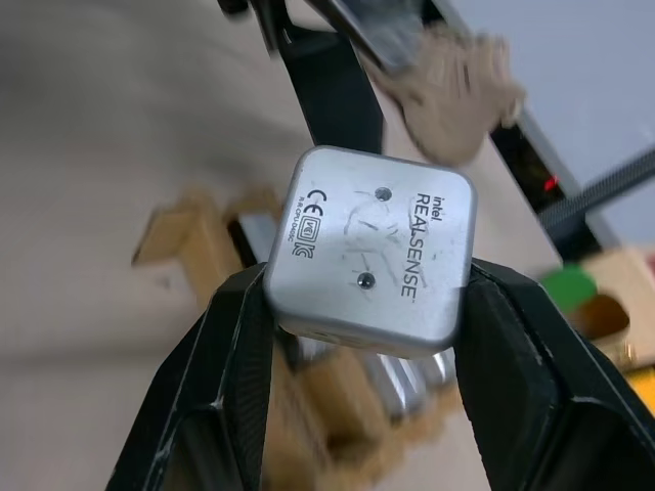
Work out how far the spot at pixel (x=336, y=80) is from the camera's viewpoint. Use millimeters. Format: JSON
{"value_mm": 153}
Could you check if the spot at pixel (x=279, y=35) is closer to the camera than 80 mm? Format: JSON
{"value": false}
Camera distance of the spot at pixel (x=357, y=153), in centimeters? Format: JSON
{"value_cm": 9.6}
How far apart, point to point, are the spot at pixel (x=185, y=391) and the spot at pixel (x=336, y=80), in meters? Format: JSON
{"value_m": 0.127}
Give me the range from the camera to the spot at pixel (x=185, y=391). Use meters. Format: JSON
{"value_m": 0.060}
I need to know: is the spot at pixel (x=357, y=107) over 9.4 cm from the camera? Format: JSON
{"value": true}
